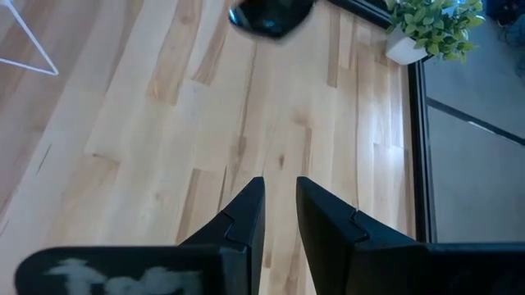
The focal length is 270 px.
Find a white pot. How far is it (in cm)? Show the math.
Position in the image: (402, 52)
Edge pixels: (388, 36), (415, 61)
Apparent span = √((415 - 388)² + (61 - 36)²) = 37 px
True span ≈ 7.7 cm
Distance from the camera = focal length × true span / apparent span = 270 × 7.7 / 37 = 56.2 cm
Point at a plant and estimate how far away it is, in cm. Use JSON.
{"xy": [436, 28], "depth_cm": 46.5}
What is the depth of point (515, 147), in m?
2.206
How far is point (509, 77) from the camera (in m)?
2.497
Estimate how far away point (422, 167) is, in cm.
50.2
